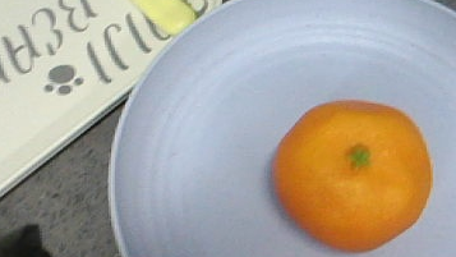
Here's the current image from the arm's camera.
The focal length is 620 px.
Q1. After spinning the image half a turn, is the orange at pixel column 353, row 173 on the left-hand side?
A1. yes

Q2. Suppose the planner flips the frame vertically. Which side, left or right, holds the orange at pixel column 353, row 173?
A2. right

